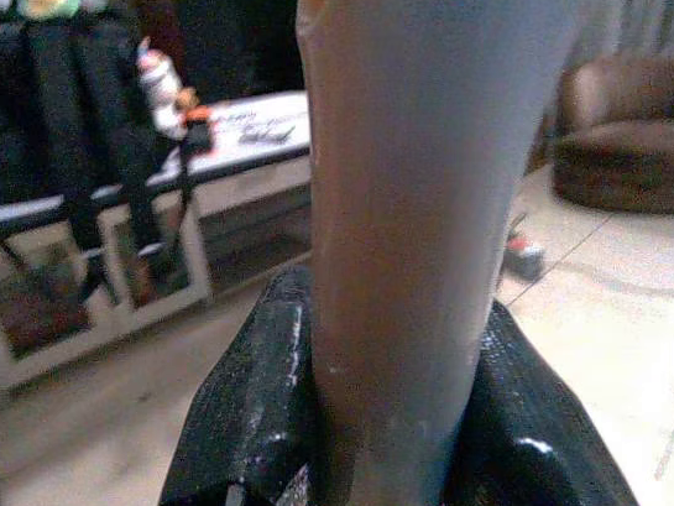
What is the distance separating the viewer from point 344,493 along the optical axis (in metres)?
0.068

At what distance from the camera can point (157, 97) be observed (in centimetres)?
78.9

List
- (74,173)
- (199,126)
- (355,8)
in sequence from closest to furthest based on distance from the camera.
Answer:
(355,8) → (74,173) → (199,126)

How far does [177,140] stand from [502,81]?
2.721 feet

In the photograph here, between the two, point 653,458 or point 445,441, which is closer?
point 445,441

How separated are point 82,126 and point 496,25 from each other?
67.0 cm

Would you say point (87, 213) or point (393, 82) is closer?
point (393, 82)

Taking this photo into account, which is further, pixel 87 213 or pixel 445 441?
pixel 87 213

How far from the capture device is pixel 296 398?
60mm

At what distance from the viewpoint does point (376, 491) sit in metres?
0.067

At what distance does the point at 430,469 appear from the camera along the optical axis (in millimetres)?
65

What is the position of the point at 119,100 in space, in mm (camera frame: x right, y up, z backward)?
(-288, 201, -656)

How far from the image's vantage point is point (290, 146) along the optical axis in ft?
3.015

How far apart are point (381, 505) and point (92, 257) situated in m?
0.651

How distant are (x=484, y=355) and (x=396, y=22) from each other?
0.041m

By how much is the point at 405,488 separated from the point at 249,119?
1.212 metres

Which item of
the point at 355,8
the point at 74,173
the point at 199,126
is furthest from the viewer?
the point at 199,126

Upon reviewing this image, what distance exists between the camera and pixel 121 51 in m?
0.684

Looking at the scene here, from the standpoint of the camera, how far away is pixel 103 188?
652mm

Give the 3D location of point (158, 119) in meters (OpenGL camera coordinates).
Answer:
(-0.279, 0.209, -0.782)

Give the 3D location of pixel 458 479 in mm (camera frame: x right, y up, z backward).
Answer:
(15, -28, -64)

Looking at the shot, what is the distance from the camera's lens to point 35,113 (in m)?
0.614
